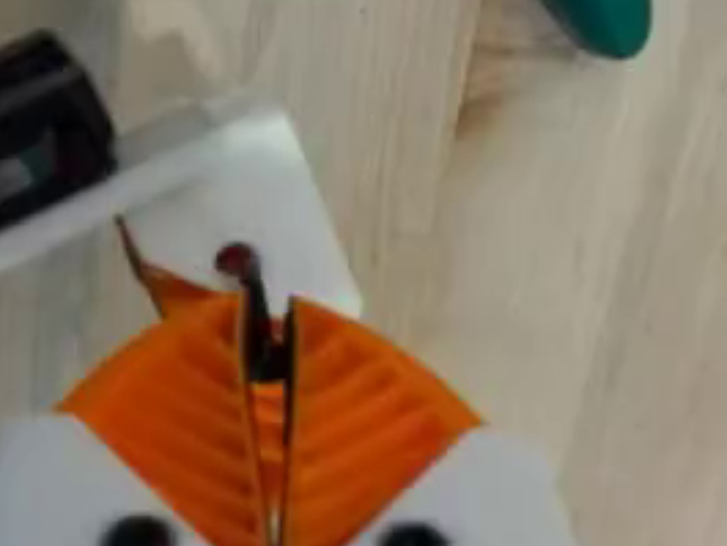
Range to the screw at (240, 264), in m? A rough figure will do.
The distance between the lens and the screw at (240, 264) is 0.21 metres.
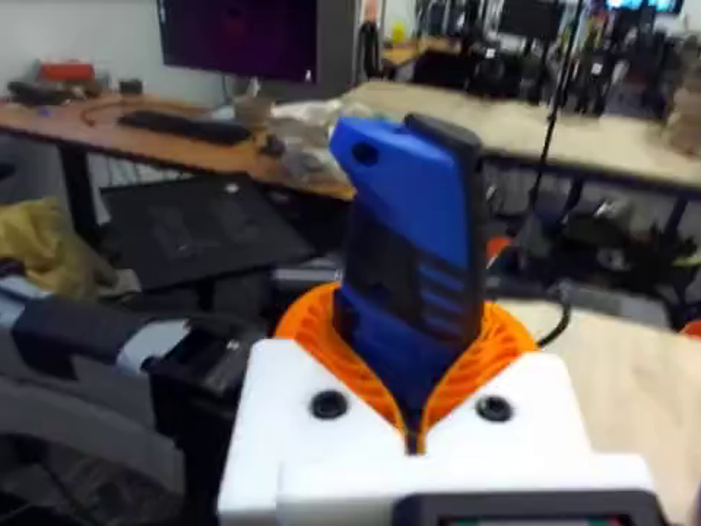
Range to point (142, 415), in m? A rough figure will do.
The distance between the lens and point (142, 415) is 0.38 metres.
